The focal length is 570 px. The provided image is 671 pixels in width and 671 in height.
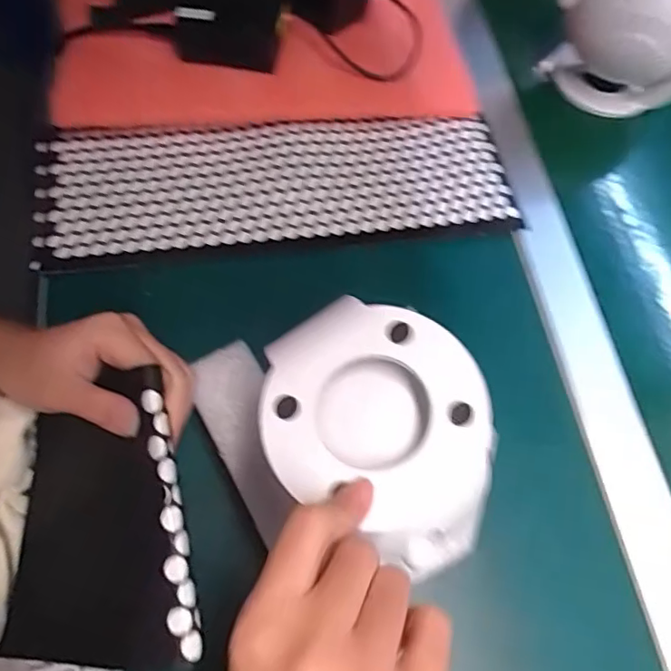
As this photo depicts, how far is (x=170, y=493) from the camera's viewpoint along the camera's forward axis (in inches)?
10.27

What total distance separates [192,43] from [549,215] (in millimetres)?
312

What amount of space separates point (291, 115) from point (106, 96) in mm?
146

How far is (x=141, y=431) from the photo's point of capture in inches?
10.49

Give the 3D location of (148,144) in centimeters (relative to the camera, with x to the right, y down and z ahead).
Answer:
(-14.8, -15.1, 44.9)

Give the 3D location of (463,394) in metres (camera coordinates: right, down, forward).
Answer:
(0.053, 0.024, 0.235)

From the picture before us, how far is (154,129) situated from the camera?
1.471 feet

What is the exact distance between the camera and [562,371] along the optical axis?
15.62 inches

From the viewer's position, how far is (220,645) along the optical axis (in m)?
0.31

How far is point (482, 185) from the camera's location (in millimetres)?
444

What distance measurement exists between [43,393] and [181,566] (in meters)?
0.11

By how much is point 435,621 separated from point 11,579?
234 millimetres

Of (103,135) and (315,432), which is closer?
(315,432)

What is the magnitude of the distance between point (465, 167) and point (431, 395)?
27.5 centimetres

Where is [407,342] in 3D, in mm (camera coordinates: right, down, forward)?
(31, 3, 243)

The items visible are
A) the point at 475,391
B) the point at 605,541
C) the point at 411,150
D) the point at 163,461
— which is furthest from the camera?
the point at 411,150

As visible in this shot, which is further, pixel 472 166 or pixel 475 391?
pixel 472 166

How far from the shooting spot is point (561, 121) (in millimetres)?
533

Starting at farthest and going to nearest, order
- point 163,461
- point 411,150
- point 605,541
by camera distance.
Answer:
point 411,150 → point 605,541 → point 163,461

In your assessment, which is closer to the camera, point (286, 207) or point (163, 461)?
point (163, 461)

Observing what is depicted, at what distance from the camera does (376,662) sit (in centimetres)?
17.3

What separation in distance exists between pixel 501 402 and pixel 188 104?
0.33 metres

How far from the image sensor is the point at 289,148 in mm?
452
